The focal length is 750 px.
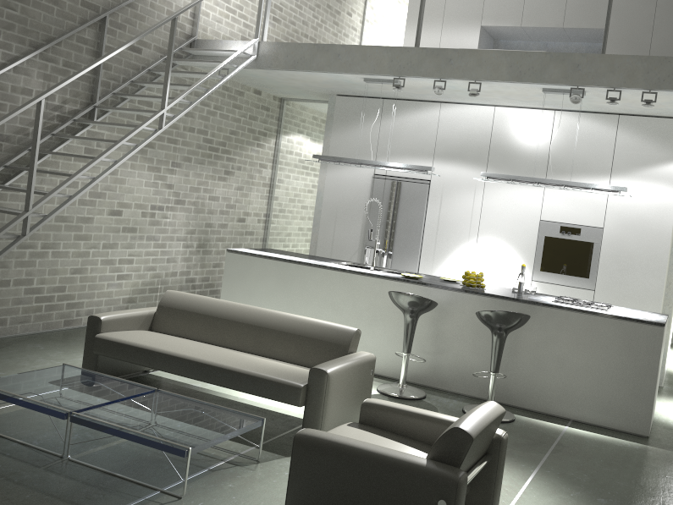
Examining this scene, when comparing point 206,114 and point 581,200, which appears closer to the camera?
point 581,200

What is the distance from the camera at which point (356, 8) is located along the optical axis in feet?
40.7

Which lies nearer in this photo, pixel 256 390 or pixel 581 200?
pixel 256 390

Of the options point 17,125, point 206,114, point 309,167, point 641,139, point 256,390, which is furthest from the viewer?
point 309,167

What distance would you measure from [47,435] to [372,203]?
17.9 feet

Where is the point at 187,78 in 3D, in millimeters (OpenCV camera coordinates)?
(-1745, -2045, 8793)

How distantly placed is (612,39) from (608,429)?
236 inches

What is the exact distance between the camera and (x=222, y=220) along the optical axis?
9863 mm

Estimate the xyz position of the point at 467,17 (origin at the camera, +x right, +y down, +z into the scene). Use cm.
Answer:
(196, -351, 1102)

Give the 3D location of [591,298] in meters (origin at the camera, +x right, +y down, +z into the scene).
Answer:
(2.83, 0.51, 8.26)

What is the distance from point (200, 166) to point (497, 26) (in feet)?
16.1

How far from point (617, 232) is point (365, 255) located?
3.02m

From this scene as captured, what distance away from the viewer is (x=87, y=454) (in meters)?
4.45

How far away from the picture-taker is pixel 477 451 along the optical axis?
145 inches

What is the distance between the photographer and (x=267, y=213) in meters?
10.8

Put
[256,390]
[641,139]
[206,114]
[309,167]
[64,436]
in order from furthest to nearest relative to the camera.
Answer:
[309,167]
[206,114]
[641,139]
[256,390]
[64,436]

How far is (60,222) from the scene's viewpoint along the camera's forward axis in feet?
24.4

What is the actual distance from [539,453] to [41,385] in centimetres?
347

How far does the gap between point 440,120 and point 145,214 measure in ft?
11.9

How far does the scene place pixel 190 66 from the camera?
8805 millimetres

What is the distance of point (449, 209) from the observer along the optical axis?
897 cm

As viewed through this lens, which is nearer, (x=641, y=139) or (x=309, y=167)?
(x=641, y=139)

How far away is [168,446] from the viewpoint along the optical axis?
4.01 metres
